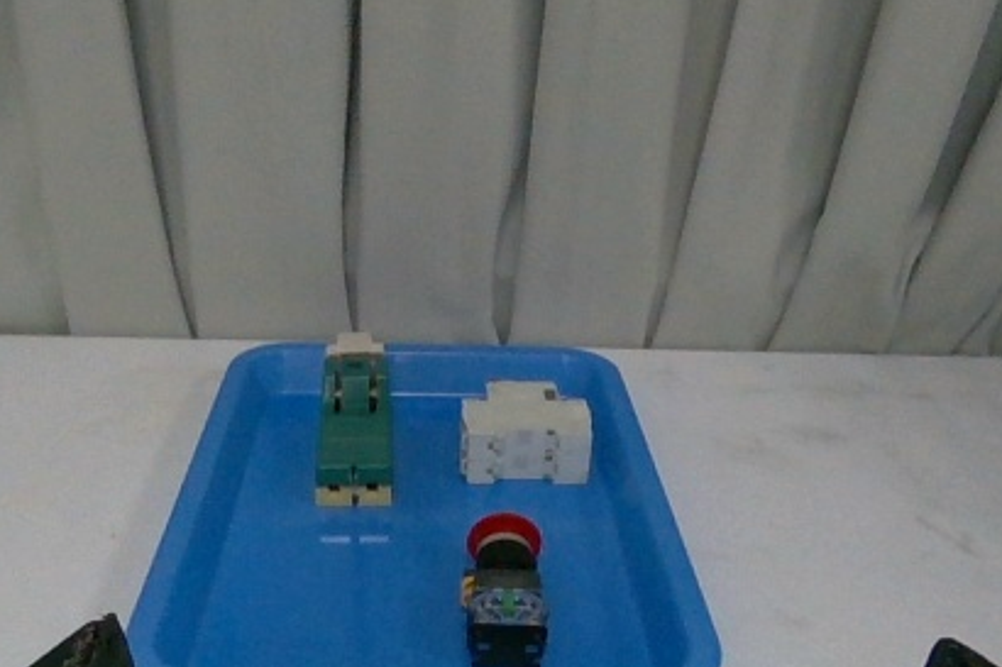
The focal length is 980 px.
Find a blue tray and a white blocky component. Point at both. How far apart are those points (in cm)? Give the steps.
Blue tray: at (279, 599), depth ≈ 49.6 cm
White blocky component: at (524, 433), depth ≈ 57.1 cm
Offset across the image ≈ 15.6 cm
Depth offset = 57.1 - 49.6 = 7.5 cm
Straight-line distance = √(offset across the image² + depth offset²) = √(15.6² + 7.5²) = 17.3 cm
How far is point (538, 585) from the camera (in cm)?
46.0
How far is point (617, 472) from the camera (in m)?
0.57
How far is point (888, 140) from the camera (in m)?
0.64
